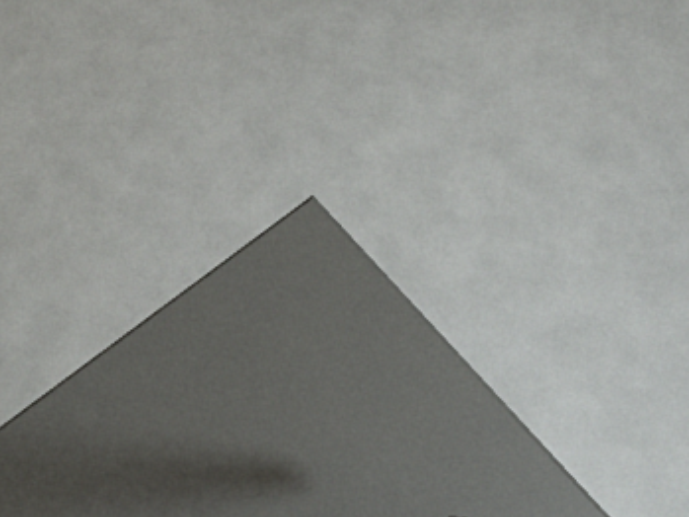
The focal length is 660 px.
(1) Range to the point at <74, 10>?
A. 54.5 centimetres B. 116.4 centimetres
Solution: B
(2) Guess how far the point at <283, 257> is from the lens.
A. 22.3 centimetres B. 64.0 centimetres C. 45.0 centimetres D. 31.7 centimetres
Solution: A
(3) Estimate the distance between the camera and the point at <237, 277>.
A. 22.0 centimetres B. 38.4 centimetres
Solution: A
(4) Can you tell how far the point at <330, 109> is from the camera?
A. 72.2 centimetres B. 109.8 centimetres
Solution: B
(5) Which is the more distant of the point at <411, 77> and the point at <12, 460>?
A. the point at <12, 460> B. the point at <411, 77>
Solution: B
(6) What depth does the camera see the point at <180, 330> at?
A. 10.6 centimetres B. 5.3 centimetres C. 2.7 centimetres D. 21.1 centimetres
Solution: D
